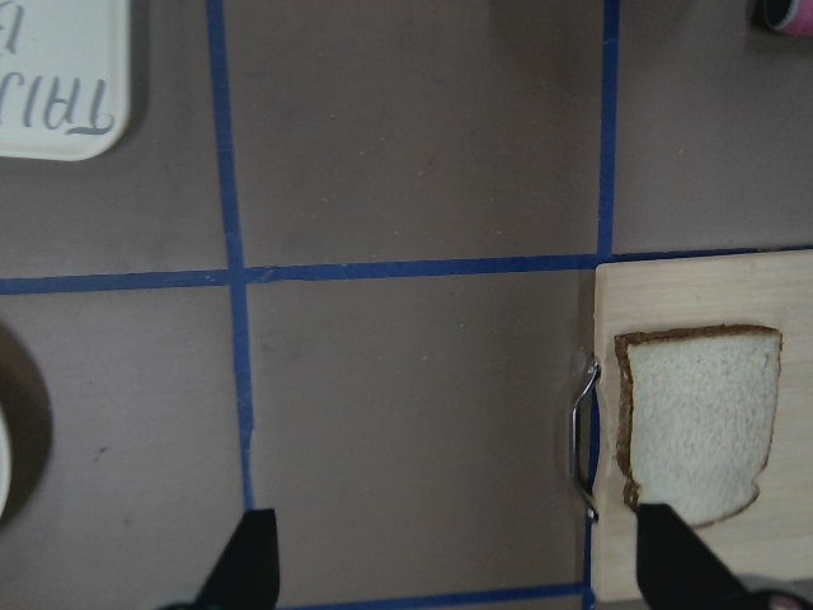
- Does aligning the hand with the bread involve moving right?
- Yes.
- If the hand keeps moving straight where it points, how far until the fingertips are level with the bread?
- 21.9 centimeters.
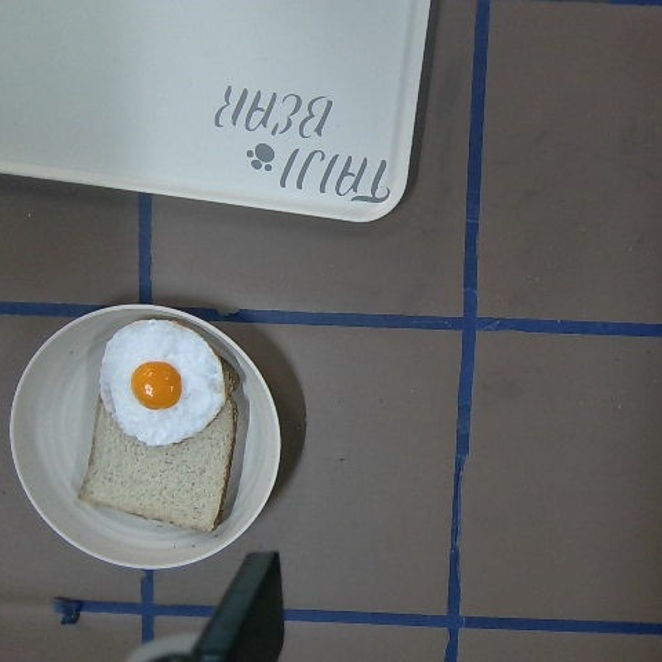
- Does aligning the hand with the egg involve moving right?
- No.
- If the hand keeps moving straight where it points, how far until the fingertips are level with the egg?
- 30.0 centimeters.
